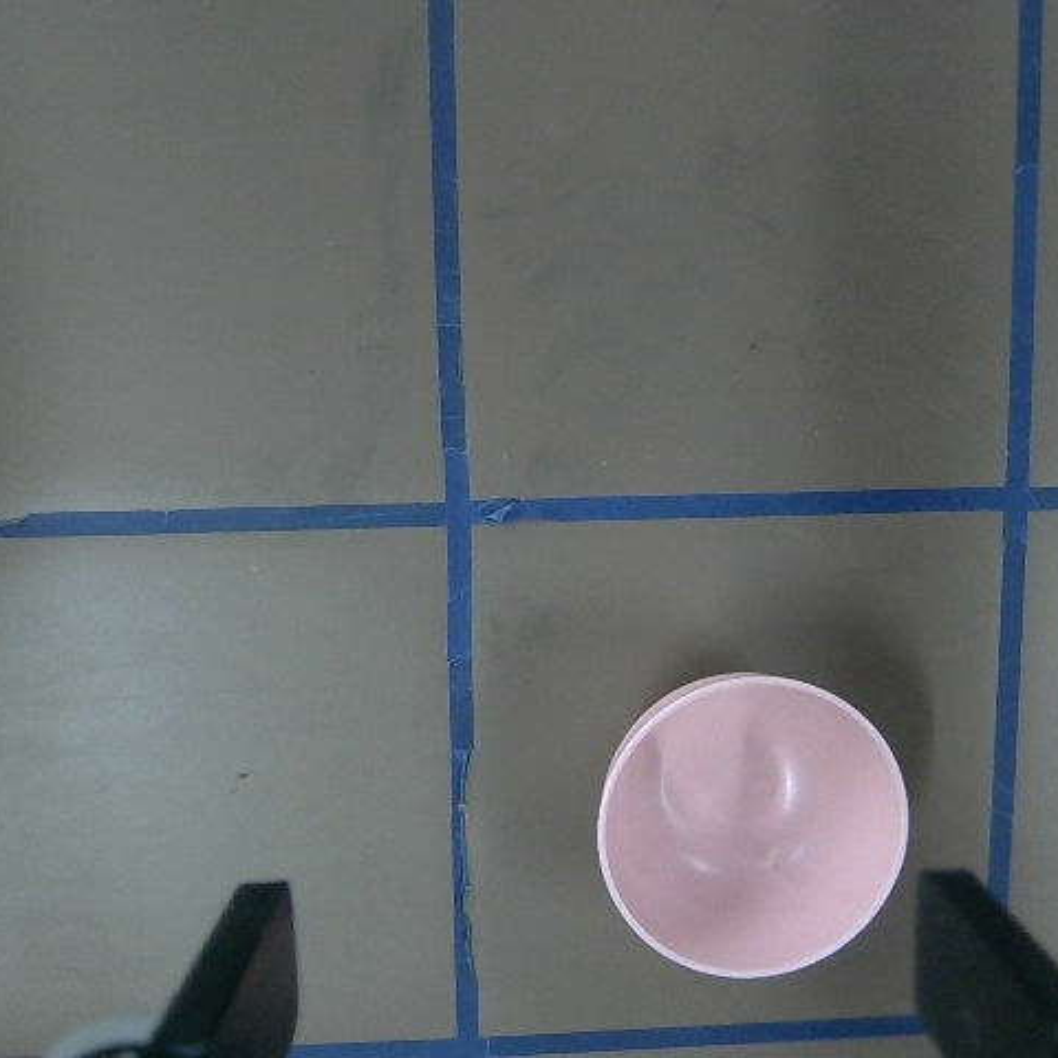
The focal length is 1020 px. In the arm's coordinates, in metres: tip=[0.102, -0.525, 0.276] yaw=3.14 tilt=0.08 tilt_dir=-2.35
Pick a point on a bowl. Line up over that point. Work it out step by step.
Bowl: pixel (754, 827)
Going straight down, the gripper lands at: (522, 641)
Offset right in the picture ~ 0.097 m
Offset up in the picture ~ -0.084 m
Picture right, in the arm's axes = (cos(yaw), sin(yaw)) = (cos(3.14), sin(3.14)) = (-1.000, 0.002)
Picture up, in the arm's axes = (-sin(yaw), cos(yaw)) = (-0.002, -1.000)
Move = offset right * picture right + offset up * picture up = 0.097 * (-1.000, 0.002) + (-0.084) * (-0.002, -1.000) = (-0.097, 0.084) m
New position = tip + move = (0.102, -0.525) + (-0.097, 0.084) = (0.005, -0.441) m
Distance to move = sqrt((-0.097)**2 + 0.084**2) = 0.128 m
Lined up already (within 0.02 m)? 0.128 >= 0.02, so no
